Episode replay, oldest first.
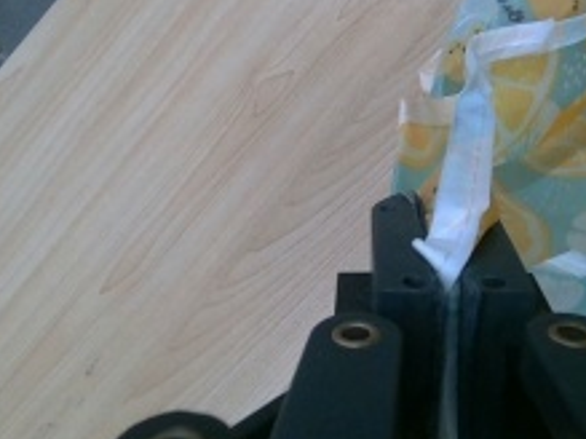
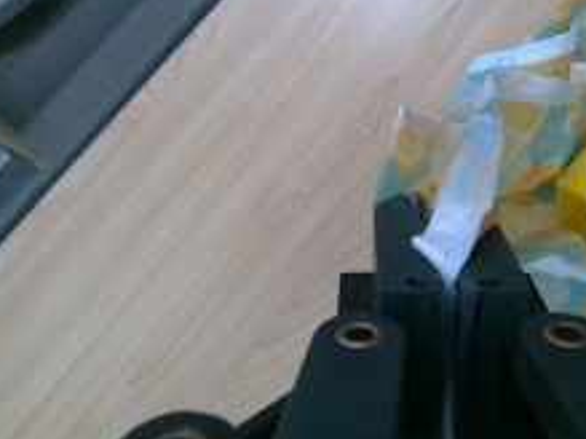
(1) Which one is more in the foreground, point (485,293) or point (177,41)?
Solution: Point (485,293), I think.
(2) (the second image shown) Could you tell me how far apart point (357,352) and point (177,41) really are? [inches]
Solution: It comes to 56.6 inches.
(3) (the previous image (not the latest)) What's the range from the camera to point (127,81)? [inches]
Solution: About 14.0 inches.
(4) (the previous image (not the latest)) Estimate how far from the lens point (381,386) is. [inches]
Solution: Its depth is about 2.5 inches.
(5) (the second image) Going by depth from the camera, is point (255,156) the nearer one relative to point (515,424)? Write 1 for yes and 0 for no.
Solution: 0
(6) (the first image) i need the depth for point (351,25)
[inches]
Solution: Approximately 11.9 inches.
